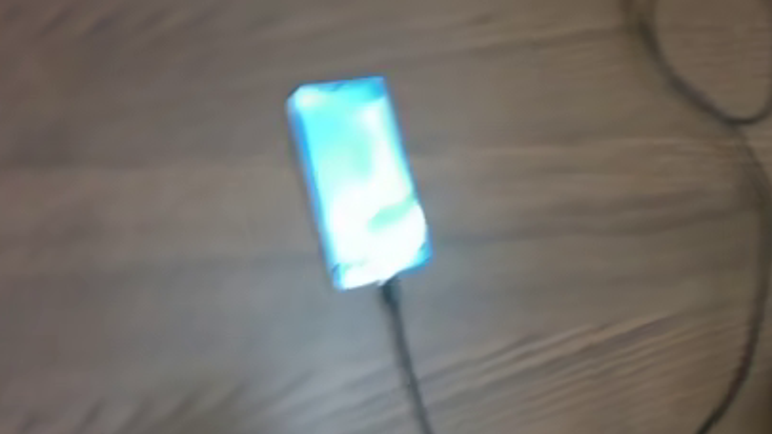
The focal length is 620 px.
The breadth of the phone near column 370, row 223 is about 79 mm.
